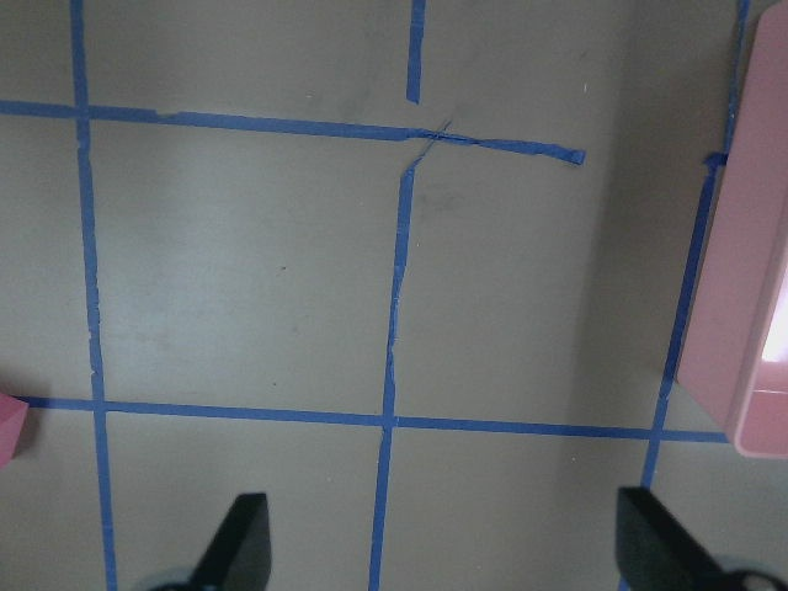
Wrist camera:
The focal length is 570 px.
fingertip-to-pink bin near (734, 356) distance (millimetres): 337
